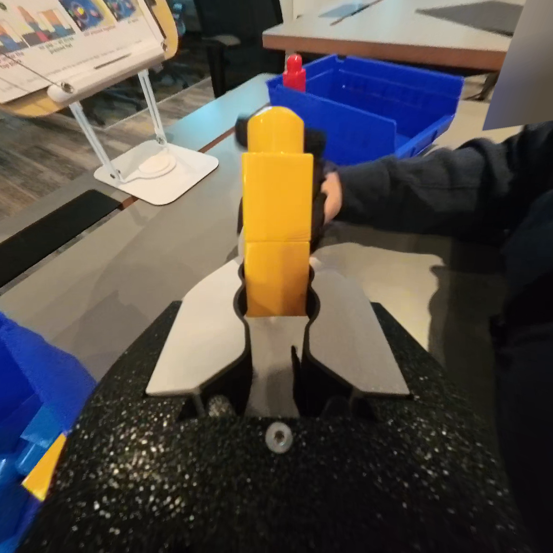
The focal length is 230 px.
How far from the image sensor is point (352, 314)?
8.8cm

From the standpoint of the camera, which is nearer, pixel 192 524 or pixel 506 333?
pixel 192 524

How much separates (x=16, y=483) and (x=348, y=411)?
0.296 metres

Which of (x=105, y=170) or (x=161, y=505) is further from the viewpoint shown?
(x=105, y=170)

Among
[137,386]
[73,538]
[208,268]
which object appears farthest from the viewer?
[208,268]

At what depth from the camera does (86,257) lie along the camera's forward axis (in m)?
0.351

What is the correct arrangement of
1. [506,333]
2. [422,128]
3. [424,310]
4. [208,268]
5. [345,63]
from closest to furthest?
1. [506,333]
2. [424,310]
3. [208,268]
4. [422,128]
5. [345,63]

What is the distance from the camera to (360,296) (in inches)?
3.84

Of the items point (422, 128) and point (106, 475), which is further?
point (422, 128)

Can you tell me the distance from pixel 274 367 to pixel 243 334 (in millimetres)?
183

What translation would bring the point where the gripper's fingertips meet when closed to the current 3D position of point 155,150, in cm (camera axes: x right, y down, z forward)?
(-26.7, -26.9, 36.8)

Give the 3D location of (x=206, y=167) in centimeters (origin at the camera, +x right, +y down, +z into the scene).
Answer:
(-14.1, -21.9, 46.7)

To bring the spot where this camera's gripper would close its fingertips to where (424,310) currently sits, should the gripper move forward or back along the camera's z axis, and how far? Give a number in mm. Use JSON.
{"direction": "forward", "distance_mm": 127}

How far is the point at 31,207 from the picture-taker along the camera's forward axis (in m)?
0.428

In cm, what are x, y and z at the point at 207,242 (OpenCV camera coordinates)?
(-10.6, -5.2, 35.4)

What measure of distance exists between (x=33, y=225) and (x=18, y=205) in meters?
1.809

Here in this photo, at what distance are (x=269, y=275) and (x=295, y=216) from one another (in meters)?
0.030

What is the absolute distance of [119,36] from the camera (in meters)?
0.341

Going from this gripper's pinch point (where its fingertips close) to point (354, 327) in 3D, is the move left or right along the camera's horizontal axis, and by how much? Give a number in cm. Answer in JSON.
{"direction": "right", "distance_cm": 2.7}

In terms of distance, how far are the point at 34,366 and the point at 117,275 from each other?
0.185 metres

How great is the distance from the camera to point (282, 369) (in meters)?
0.244

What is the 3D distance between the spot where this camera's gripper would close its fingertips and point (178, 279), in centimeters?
22.0

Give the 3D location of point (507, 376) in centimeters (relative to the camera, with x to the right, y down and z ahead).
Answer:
(20.1, 8.7, 20.2)

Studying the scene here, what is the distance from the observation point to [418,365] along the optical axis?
0.228 feet

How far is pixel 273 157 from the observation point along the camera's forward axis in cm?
9.9

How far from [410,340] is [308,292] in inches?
1.66

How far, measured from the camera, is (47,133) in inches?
86.00
